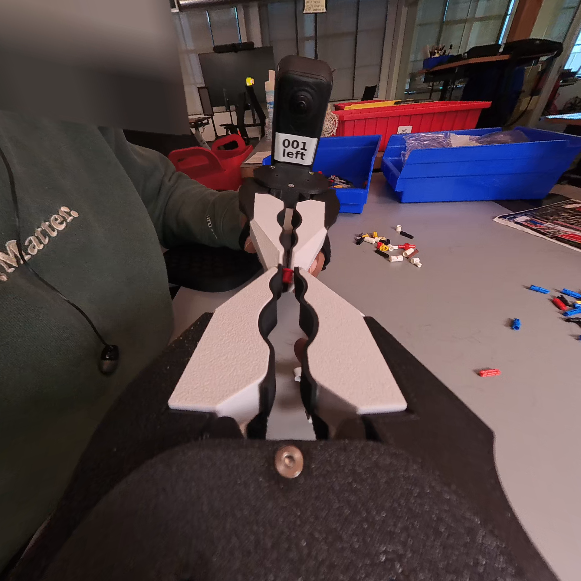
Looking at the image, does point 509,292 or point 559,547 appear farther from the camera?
point 509,292

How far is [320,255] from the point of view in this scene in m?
0.241

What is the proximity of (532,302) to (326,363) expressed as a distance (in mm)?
313

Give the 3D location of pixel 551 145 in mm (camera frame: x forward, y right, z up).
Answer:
(411, 441, 245)

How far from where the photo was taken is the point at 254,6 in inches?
195.68

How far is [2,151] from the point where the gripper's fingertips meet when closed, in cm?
21.2

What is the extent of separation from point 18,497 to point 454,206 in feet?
2.159

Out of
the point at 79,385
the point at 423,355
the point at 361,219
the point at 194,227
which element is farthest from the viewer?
the point at 361,219

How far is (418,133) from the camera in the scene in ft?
1.948

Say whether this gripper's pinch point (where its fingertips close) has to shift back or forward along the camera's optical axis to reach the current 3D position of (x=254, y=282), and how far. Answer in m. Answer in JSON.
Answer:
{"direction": "back", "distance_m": 0.038}

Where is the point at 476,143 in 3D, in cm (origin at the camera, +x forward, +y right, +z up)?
(54.1, 41.2, 32.5)

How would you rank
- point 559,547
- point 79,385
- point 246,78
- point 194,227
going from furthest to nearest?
point 246,78, point 194,227, point 79,385, point 559,547

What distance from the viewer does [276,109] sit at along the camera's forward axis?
0.671 feet

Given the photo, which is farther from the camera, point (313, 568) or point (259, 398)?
point (259, 398)

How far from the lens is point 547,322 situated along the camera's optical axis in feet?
0.789

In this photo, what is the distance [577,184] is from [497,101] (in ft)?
5.291

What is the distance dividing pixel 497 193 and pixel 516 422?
482 mm

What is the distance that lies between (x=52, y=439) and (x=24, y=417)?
2.4 cm

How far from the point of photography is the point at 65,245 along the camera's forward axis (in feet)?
0.622

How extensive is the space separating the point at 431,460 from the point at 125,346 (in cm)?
23.9

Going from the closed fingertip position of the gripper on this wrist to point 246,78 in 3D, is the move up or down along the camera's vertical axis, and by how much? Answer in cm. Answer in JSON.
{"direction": "up", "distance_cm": 374.8}

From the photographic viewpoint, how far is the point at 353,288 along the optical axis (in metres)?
0.306

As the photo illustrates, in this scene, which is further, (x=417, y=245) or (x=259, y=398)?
(x=417, y=245)

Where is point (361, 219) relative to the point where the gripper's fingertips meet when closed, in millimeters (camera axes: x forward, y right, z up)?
(317, 136, 122)

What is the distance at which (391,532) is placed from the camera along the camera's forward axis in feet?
0.134

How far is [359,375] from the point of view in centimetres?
7.2

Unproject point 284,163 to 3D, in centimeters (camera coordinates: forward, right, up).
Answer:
(25.0, -0.6, 13.0)
